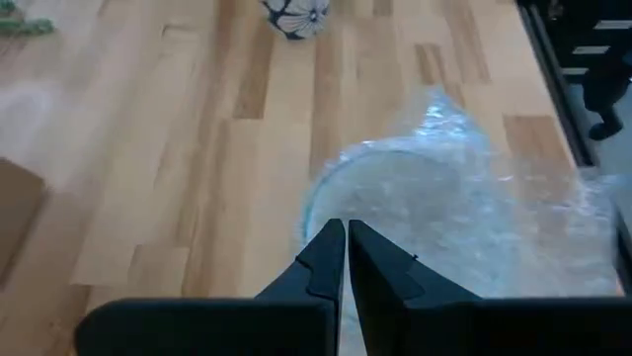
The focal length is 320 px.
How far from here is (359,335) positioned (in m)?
0.217

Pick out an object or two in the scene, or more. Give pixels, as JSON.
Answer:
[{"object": "wrap", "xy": [464, 207]}]

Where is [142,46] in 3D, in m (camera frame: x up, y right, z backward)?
(0.148, -0.194, -0.351)

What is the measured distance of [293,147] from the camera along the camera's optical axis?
0.937 feet

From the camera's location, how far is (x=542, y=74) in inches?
12.36

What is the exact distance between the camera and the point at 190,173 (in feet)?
0.910

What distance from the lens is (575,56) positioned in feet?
1.548

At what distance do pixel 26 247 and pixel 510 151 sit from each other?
1.337 ft

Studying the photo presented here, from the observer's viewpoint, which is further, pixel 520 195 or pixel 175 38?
pixel 175 38

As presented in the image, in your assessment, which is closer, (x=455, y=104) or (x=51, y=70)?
(x=455, y=104)

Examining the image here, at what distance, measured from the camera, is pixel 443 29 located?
0.346 meters

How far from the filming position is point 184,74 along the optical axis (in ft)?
1.081

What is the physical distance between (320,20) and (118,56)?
0.223 m

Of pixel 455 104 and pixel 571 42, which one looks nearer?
pixel 455 104

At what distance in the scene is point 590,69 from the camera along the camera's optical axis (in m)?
0.492

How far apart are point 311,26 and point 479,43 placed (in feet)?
0.584

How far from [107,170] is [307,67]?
21.1 cm

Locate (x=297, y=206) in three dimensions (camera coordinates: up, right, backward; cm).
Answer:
(-2.1, -1.7, -26.1)
